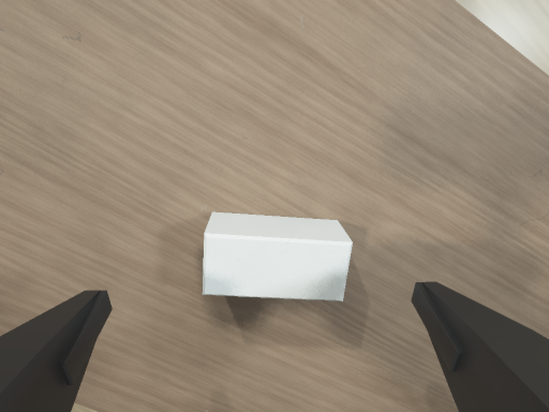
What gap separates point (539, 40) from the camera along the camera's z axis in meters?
0.144

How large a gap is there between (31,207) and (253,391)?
0.145m

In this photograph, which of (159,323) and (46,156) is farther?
(159,323)

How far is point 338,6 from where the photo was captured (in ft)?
0.446

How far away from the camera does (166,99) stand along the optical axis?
14.3cm

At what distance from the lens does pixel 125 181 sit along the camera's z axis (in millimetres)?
152

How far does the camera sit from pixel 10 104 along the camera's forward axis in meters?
0.140

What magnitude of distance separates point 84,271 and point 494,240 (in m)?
0.201

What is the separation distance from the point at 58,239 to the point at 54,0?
9.9cm

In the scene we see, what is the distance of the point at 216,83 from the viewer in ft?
0.465

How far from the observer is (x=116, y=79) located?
0.457ft

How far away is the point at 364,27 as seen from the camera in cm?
13.9

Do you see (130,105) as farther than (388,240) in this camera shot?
No

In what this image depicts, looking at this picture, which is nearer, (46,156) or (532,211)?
(46,156)

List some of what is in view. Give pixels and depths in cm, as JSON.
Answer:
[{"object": "block", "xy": [275, 256], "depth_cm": 13.5}]

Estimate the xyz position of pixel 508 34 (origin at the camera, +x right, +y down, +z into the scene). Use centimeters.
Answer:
(9.8, -7.1, 14.3)

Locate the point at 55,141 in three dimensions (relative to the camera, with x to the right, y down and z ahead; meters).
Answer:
(-0.093, -0.027, 0.145)

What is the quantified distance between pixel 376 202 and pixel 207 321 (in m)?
0.103
